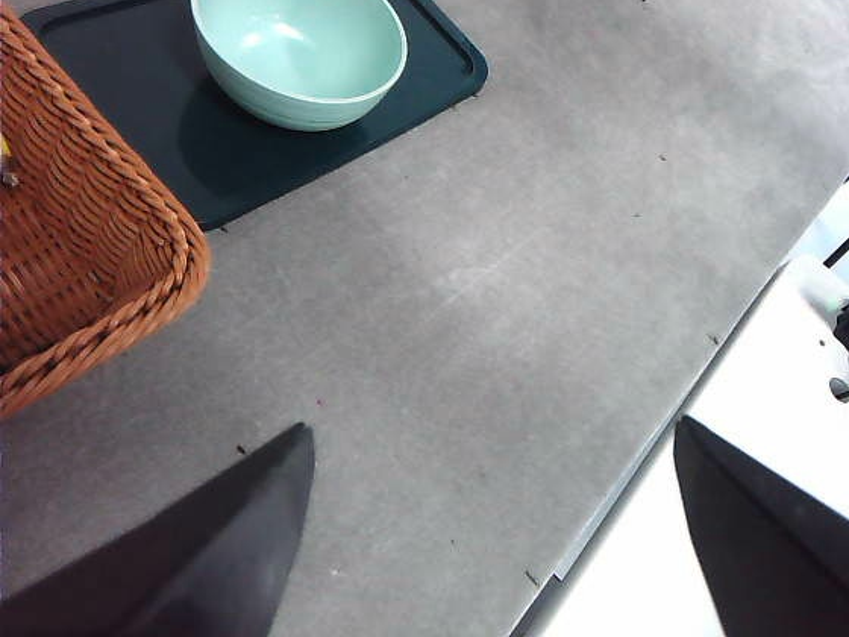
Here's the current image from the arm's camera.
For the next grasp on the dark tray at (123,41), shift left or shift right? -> left
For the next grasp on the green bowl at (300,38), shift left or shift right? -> left
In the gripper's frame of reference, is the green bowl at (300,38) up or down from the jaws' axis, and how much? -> up by 57 mm
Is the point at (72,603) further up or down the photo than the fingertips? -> down
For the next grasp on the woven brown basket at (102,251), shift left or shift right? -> left
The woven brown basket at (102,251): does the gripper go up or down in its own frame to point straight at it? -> down
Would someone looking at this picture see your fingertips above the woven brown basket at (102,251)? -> no
